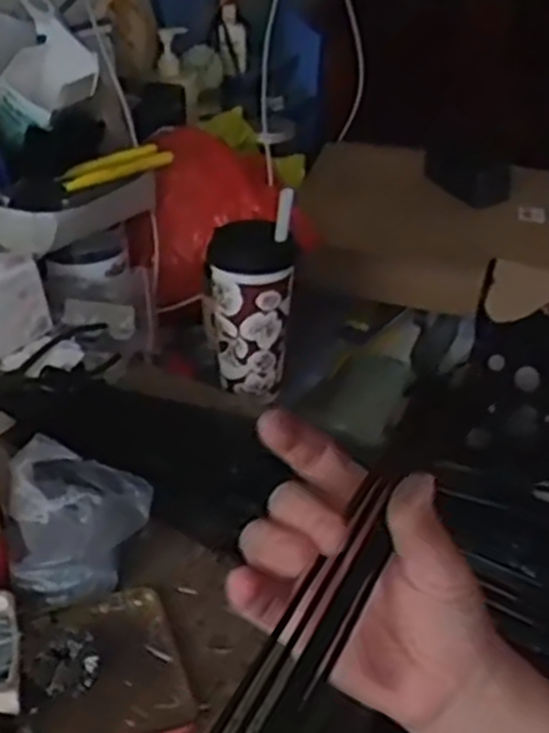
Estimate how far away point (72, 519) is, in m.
0.636
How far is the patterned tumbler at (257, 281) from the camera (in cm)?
90.3
